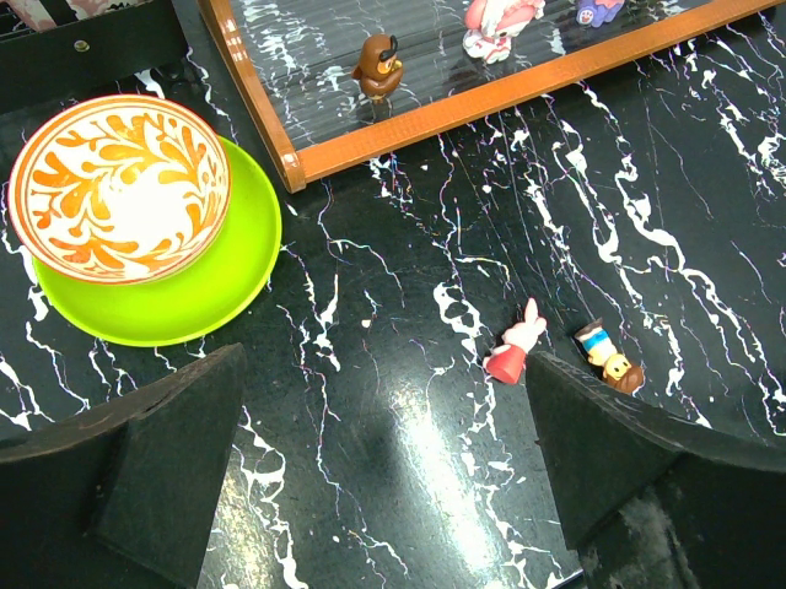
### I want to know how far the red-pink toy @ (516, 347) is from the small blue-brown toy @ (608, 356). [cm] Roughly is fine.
Just about 6 cm.

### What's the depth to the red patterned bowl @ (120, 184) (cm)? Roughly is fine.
About 30 cm from the camera.

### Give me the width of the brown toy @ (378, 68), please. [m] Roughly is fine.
About 0.03 m, judging by the image.

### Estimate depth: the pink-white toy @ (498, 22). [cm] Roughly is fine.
It's 32 cm away.

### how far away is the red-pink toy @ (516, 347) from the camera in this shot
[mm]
Estimated at 307 mm.

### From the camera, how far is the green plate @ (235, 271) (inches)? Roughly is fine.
Roughly 12 in.

